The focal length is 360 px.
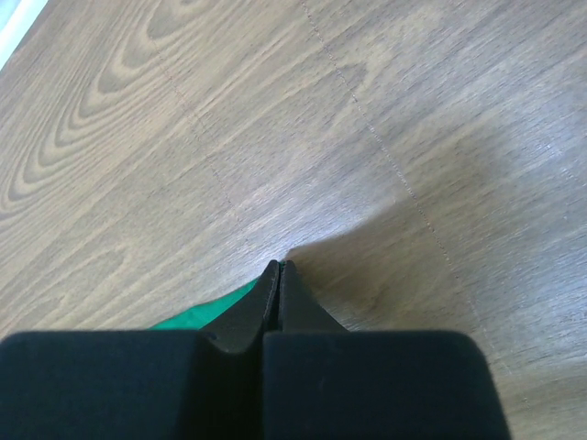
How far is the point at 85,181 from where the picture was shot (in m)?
0.198

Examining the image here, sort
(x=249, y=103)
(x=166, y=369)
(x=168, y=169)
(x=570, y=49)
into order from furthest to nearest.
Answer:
(x=168, y=169) → (x=249, y=103) → (x=570, y=49) → (x=166, y=369)

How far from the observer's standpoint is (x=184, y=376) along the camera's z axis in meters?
0.034

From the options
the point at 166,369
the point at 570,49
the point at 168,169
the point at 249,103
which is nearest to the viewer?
the point at 166,369

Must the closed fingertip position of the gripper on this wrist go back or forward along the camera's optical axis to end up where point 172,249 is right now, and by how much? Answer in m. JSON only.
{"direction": "forward", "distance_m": 0.029}

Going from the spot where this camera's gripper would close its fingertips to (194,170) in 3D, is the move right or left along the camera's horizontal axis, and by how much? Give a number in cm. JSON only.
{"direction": "left", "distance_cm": 4.1}

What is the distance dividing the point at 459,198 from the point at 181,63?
13.1 cm

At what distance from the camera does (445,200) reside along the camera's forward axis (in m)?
0.125

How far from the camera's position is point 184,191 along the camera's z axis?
17.1 centimetres

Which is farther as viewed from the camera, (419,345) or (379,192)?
(379,192)

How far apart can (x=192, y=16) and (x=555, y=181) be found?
0.155 metres

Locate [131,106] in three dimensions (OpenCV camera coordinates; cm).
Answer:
(-8.1, -5.7, 17.7)

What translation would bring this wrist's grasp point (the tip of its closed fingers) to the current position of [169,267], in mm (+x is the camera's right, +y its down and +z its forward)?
(-58, 3, 32)

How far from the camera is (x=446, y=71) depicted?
0.119 metres

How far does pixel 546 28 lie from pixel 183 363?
13.3 cm

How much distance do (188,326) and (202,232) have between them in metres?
0.049

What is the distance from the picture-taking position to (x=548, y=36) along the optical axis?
0.351 ft

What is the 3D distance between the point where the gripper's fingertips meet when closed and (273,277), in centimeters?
2.5

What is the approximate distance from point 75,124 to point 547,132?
0.217m

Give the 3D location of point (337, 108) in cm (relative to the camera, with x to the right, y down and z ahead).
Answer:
(1.6, -4.3, 13.6)

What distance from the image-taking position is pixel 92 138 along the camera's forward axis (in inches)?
7.53

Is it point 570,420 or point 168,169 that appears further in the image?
point 168,169

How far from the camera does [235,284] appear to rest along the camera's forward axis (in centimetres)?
16.6

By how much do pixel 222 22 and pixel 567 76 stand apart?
5.01 inches

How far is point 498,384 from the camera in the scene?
0.412 feet

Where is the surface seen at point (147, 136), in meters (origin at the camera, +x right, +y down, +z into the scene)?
(-0.073, -0.042, 0.175)

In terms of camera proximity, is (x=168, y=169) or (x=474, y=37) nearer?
(x=474, y=37)
